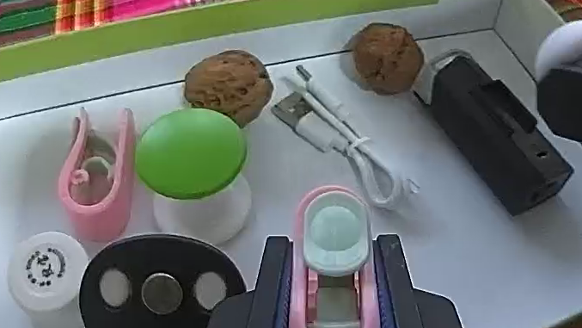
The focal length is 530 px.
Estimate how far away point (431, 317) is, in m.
0.090
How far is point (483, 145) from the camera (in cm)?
17.9
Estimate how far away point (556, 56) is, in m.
0.127
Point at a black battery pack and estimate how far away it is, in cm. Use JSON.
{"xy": [481, 116], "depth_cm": 18.1}
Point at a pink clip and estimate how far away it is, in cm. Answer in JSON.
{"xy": [94, 194], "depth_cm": 15.8}
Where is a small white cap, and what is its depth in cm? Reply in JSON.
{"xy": [46, 263], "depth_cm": 13.1}
